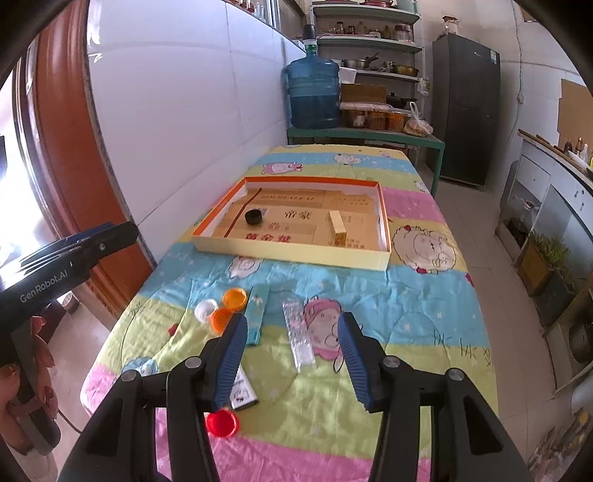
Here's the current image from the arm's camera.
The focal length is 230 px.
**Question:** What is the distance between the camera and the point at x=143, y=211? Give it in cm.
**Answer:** 30.9

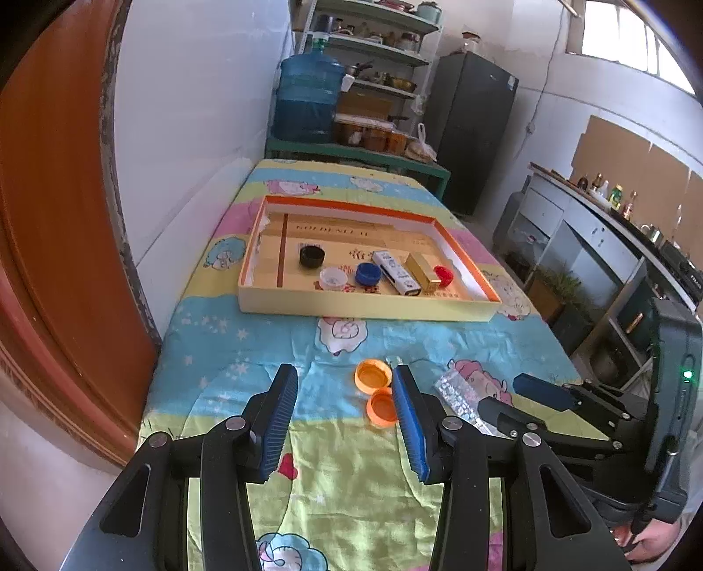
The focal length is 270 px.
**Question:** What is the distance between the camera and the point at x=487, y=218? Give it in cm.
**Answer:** 218.5

